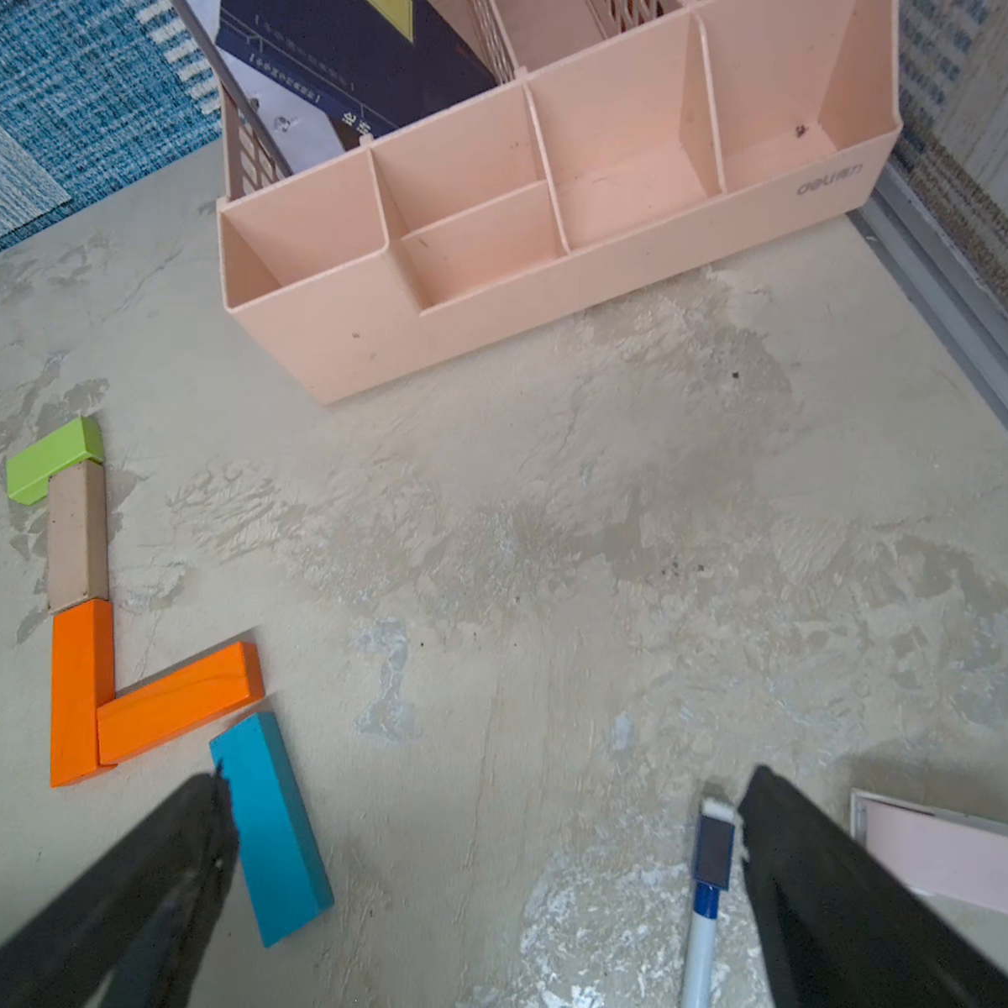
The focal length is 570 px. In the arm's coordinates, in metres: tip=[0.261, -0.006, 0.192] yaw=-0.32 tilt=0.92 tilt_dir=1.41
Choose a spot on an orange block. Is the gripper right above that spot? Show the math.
Orange block: pixel (216, 684)
Where the gripper would land: (570, 800)
Offset right in the picture ≈ -0.180 m
Offset up in the picture ≈ 0.049 m
Picture right, in the arm's axes = (cos(yaw), sin(yaw)) = (cos(-0.32), sin(-0.32)) = (0.949, -0.315)
Picture up, in the arm's axes = (-sin(yaw), cos(yaw)) = (0.315, 0.949)
Move = offset right · picture right + offset up · picture up = -0.180 · (0.949, -0.315) + 0.049 · (0.315, 0.949) = (-0.155, 0.103) m
New position = tip + move = (0.261, -0.006) + (-0.155, 0.103) = (0.106, 0.097) m
Distance to move = √((-0.155)² + 0.103²) = 0.186 m
Lined up (within 0.02 m)? 0.186 ≥ 0.02, so no
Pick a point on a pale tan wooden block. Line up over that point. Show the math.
Pale tan wooden block: pixel (76, 533)
Where the gripper would land: (570, 800)
Offset right in the picture ≈ -0.295 m
Offset up in the picture ≈ 0.135 m
Picture right, in the arm's axes = (cos(yaw), sin(yaw)) = (cos(-0.32), sin(-0.32)) = (0.949, -0.315)
Picture up, in the arm's axes = (-sin(yaw), cos(yaw)) = (0.315, 0.949)
Move = offset right · picture right + offset up · picture up = -0.295 · (0.949, -0.315) + 0.135 · (0.315, 0.949) = (-0.237, 0.221) m
New position = tip + move = (0.261, -0.006) + (-0.237, 0.221) = (0.024, 0.215) m
Distance to move = √((-0.237)² + 0.221²) = 0.324 m
Lined up to begin with (within 0.02 m)? 0.324 ≥ 0.02, so no
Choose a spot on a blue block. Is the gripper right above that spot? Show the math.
Blue block: pixel (288, 887)
Where the gripper would land: (570, 800)
Offset right in the picture ≈ -0.127 m
Offset up in the picture ≈ -0.035 m
Picture right, in the arm's axes = (cos(yaw), sin(yaw)) = (cos(-0.32), sin(-0.32)) = (0.949, -0.315)
Picture up, in the arm's axes = (-sin(yaw), cos(yaw)) = (0.315, 0.949)
Move = offset right · picture right + offset up · picture up = -0.127 · (0.949, -0.315) + (-0.035) · (0.315, 0.949) = (-0.132, 0.007) m
New position = tip + move = (0.261, -0.006) + (-0.132, 0.007) = (0.129, 0.001) m
Distance to move = √((-0.132)² + 0.007²) = 0.132 m
Lined up (within 0.02 m)? 0.132 ≥ 0.02, so no
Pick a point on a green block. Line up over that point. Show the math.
Green block: pixel (70, 443)
Where the gripper would land: (570, 800)
Offset right in the picture ≈ -0.317 m
Offset up in the picture ≈ 0.195 m
Picture right, in the arm's axes = (cos(yaw), sin(yaw)) = (cos(-0.32), sin(-0.32)) = (0.949, -0.315)
Picture up, in the arm's axes = (-sin(yaw), cos(yaw)) = (0.315, 0.949)
Move = offset right · picture right + offset up · picture up = -0.317 · (0.949, -0.315) + 0.195 · (0.315, 0.949) = (-0.239, 0.285) m
New position = tip + move = (0.261, -0.006) + (-0.239, 0.285) = (0.022, 0.279) m
Distance to move = √((-0.239)² + 0.285²) = 0.372 m
Lined up to begin with (within 0.02 m)? 0.372 ≥ 0.02, so no
